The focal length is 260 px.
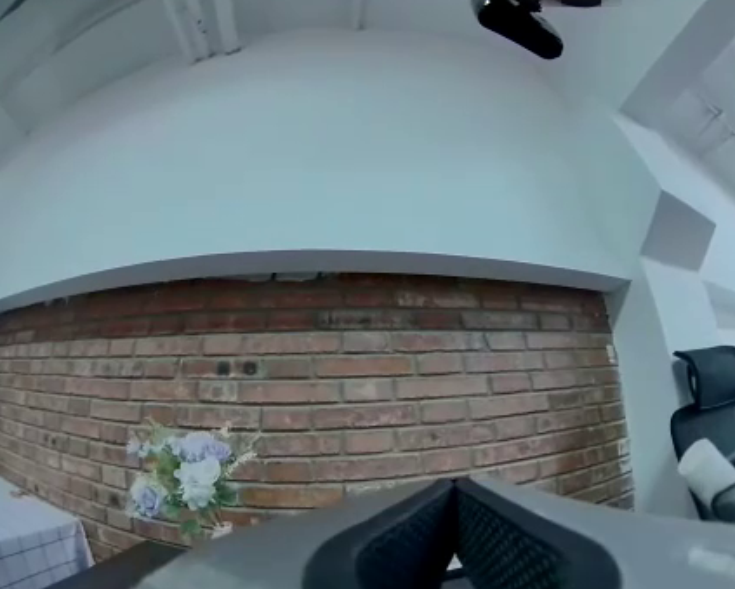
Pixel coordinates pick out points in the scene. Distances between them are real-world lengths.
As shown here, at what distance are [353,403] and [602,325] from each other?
2.578 ft

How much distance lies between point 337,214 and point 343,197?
5.4cm

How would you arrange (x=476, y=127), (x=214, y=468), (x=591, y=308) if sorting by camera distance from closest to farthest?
(x=214, y=468)
(x=591, y=308)
(x=476, y=127)

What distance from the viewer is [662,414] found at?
13.83 inches

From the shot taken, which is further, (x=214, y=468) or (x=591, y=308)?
(x=591, y=308)

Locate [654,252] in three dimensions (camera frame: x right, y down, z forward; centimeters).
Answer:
(82.9, -17.6, 49.4)

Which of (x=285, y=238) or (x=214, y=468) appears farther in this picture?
(x=285, y=238)

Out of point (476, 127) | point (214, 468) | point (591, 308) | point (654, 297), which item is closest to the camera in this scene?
point (214, 468)

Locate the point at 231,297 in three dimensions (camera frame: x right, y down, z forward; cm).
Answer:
(-34.8, 0.1, 67.9)

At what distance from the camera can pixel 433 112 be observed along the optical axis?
0.80 meters

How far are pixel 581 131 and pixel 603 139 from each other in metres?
0.14

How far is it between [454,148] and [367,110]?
307 mm

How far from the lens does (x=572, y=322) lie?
0.62m

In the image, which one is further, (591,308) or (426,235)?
(591,308)

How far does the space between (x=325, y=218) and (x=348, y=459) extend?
52.9 cm

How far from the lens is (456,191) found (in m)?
0.64

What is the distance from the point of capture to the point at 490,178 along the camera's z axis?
66.6cm

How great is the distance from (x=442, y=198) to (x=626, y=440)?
2.904ft

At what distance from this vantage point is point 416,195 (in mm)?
628

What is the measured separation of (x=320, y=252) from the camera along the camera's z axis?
0.58m

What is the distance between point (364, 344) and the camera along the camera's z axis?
0.61 meters

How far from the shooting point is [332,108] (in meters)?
0.80

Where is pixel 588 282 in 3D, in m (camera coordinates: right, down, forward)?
(0.621, -0.061, 0.585)
